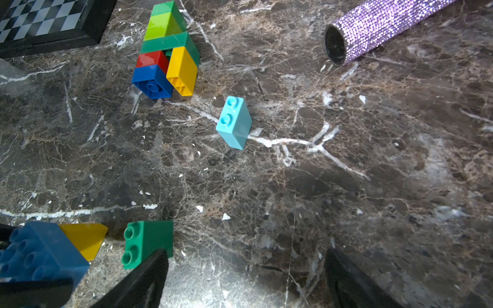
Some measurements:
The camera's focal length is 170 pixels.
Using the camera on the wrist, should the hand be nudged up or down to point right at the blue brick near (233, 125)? up
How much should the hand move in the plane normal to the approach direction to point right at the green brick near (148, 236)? left by 7.8cm, down by 2.8cm
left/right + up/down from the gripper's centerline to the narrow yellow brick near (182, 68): left by 7.0cm, up by 8.5cm
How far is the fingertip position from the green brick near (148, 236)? 9.0cm
